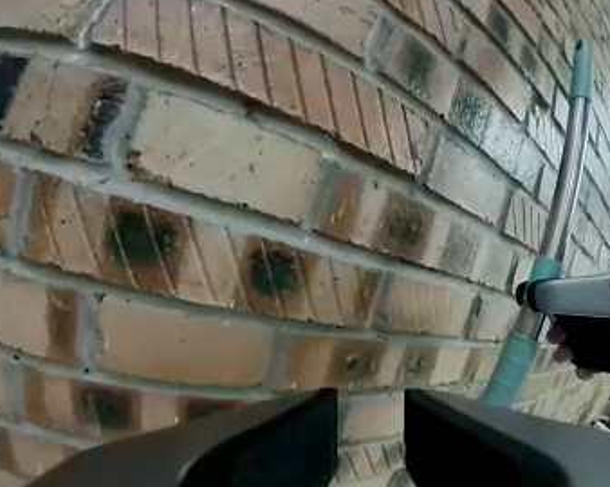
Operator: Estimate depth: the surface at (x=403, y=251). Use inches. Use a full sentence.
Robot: Judging by eye, the surface at (x=403, y=251) is 8.1 inches from the camera.
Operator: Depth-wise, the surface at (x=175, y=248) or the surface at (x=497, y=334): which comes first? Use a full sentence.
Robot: Comparing the surface at (x=175, y=248) and the surface at (x=497, y=334), the smaller distance from the camera belongs to the surface at (x=175, y=248).
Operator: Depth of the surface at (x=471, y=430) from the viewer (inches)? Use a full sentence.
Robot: Seen from the camera, the surface at (x=471, y=430) lies at a depth of 2.0 inches.
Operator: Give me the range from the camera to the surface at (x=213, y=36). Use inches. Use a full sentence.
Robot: The estimated depth of the surface at (x=213, y=36) from the camera is 5.7 inches.
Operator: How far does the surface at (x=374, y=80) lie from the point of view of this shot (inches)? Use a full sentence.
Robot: In this image, the depth of the surface at (x=374, y=80) is roughly 6.9 inches.
